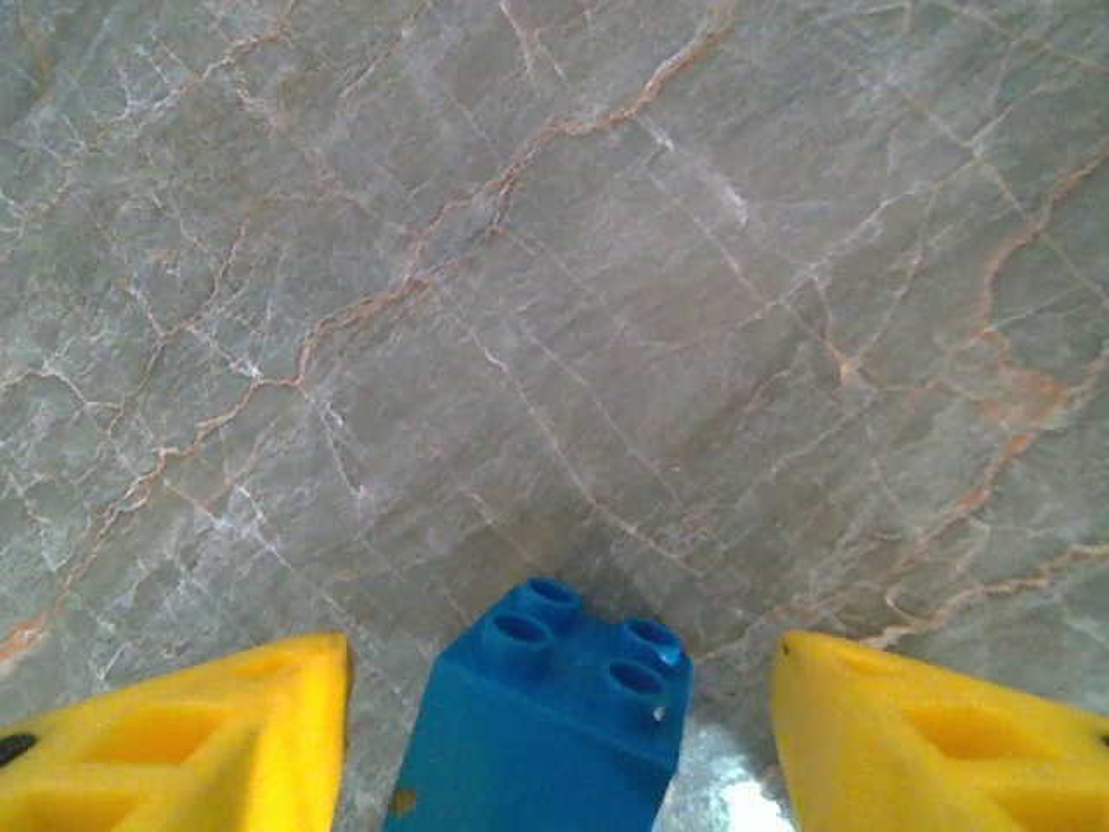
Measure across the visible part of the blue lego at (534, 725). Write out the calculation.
Physical span ≈ 3.1 cm
Endpoints: (425, 691), (674, 769)
Span in pixels = √((674 - 425)² + (769 - 691)²) = 261 px
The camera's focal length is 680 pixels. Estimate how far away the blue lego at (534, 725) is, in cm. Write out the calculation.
Distance from the camera = focal length × physical span / span in pixels = 680 × 3.1 / 261 = 8.1 cm
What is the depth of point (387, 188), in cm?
11.7
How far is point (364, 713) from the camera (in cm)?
12.2
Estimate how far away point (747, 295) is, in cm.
10.3
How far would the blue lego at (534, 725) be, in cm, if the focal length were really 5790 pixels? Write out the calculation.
Distance from the camera = focal length × physical span / span in pixels = 5790 × 3.1 / 261 = 68.8 cm
